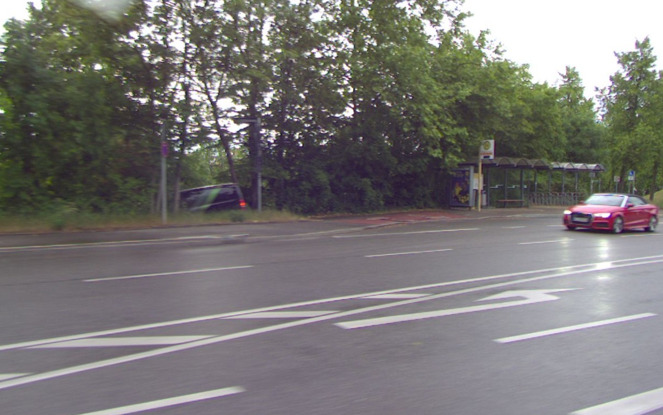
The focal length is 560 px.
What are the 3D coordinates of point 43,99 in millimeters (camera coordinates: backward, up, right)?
(-14007, 2734, -7569)

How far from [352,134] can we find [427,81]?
13.1 ft

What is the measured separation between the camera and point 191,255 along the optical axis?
35.5 ft

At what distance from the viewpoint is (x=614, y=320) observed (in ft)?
22.9

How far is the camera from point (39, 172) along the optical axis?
50.2ft

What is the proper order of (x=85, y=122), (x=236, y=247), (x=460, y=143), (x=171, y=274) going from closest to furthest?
(x=171, y=274)
(x=236, y=247)
(x=85, y=122)
(x=460, y=143)

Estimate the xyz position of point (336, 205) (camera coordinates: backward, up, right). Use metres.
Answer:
(-26.99, 0.09, 0.19)

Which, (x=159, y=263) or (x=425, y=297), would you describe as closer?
(x=425, y=297)

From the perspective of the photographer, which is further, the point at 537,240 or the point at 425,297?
the point at 537,240

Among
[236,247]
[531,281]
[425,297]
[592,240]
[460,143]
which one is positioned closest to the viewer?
[425,297]

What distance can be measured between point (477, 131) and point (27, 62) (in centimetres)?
2168

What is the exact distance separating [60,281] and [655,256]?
40.8 ft

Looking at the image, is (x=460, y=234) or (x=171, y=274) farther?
(x=460, y=234)

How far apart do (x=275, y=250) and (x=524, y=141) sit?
2458 cm

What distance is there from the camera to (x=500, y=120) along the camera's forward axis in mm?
34593

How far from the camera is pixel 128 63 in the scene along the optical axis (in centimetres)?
1567

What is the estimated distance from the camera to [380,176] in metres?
27.2

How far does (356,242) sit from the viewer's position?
45.8 ft

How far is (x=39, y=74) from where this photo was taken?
13290 mm

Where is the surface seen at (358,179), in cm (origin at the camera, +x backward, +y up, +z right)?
(-2630, 127, 122)

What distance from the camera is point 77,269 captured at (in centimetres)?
883

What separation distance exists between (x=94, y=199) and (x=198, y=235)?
4.57 m

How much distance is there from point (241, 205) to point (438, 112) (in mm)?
12342
